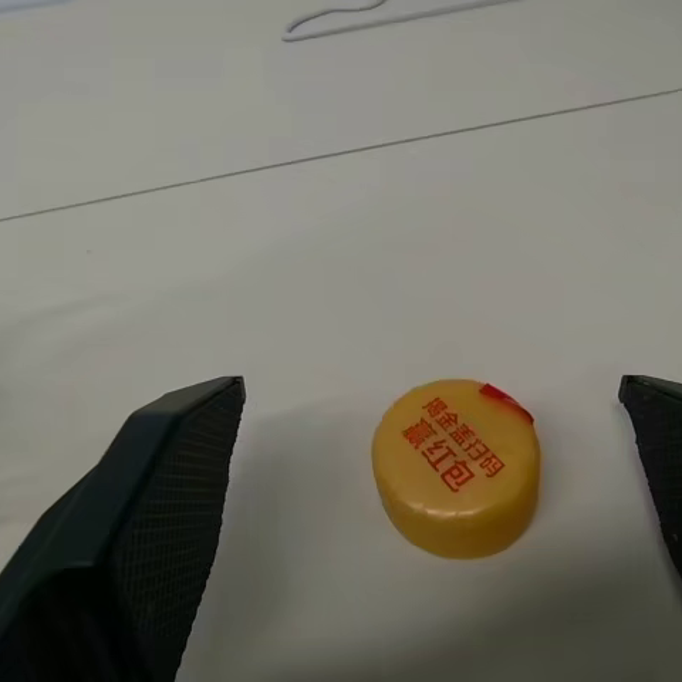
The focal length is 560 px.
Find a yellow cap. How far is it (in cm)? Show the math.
Position in the image: (456, 448)
Edges: (456, 380), (456, 557)
Span in pixels = 557 - 380 = 177 px
Actual span ≈ 3.2 cm
Distance from the camera = focal length · actual span / span in pixels = 560 · 3.2 / 177 = 10.1 cm
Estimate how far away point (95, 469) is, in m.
0.065
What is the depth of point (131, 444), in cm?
6.9
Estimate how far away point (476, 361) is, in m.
0.124
